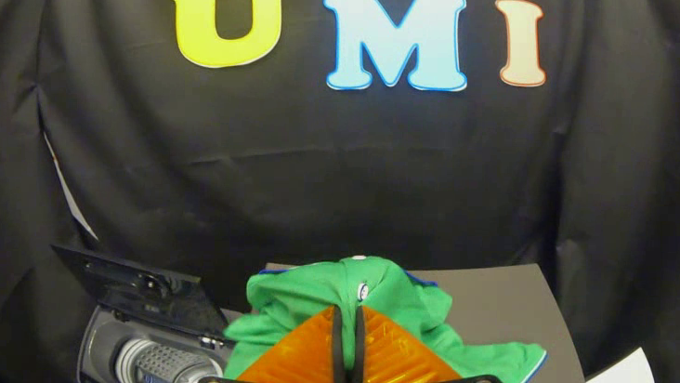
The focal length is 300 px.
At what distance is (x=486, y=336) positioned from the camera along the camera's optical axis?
0.280m

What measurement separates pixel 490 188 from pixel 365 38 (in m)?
0.638

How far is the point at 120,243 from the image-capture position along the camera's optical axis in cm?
81.8

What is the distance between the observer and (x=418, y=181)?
853 mm

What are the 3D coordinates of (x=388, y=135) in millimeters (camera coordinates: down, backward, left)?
(-171, -789, -129)

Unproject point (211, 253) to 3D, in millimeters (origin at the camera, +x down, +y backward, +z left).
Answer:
(236, -925, 426)

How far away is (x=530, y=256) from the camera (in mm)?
1050

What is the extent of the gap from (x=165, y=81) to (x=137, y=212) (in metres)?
0.460

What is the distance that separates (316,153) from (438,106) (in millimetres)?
357

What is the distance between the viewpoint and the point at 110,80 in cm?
59.5

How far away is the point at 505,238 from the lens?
1.022 m

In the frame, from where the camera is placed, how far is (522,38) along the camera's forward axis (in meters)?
0.635

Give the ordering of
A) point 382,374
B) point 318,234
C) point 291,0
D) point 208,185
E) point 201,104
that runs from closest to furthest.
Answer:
point 382,374 < point 291,0 < point 201,104 < point 208,185 < point 318,234

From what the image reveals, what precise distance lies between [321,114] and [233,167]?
11.58 inches

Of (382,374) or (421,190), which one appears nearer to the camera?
(382,374)

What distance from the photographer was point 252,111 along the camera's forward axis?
29.33 inches

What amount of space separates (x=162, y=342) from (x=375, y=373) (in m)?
0.598

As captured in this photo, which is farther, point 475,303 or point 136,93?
point 136,93

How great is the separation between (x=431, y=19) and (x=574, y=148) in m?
0.623

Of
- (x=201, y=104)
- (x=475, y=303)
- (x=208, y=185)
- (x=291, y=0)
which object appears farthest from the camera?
(x=208, y=185)

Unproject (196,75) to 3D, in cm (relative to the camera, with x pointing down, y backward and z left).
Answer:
(-34.0, -67.5, 37.8)

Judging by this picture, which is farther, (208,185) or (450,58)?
(208,185)

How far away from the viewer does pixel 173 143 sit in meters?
0.744
